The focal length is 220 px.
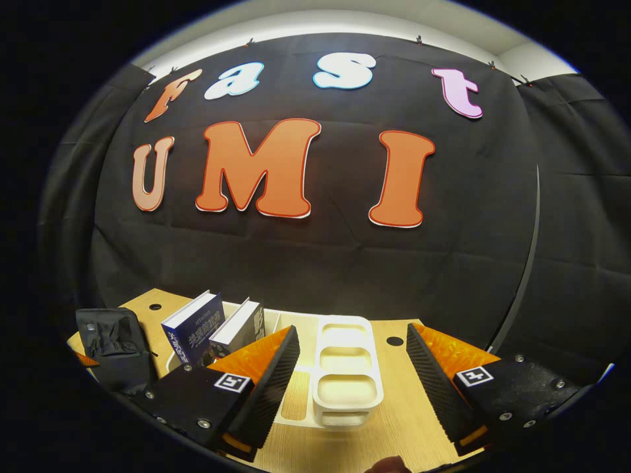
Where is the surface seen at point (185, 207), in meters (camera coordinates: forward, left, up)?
(0.614, 0.449, 0.113)

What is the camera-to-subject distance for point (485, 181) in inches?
19.81

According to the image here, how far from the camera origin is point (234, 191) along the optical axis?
57.8 cm

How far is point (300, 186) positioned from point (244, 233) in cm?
23.1

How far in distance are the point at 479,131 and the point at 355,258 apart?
66.7 centimetres

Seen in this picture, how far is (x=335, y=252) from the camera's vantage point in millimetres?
597

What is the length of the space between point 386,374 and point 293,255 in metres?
0.452

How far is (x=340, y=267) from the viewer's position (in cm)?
60.9

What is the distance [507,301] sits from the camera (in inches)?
21.87

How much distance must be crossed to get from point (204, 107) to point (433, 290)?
1.086 metres

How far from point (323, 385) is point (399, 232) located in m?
0.478

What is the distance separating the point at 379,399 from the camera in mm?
194

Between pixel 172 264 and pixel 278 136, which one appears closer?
pixel 278 136

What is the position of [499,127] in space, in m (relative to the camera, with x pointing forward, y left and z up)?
(0.453, -0.661, 0.483)

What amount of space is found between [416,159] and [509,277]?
2.075ft

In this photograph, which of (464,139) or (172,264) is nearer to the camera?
(464,139)

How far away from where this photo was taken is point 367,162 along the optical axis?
20.63 inches

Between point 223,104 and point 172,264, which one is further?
point 172,264

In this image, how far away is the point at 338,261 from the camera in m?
0.604

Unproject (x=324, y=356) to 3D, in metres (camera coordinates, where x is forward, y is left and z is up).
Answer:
(0.308, -0.008, -0.232)

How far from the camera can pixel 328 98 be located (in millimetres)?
503
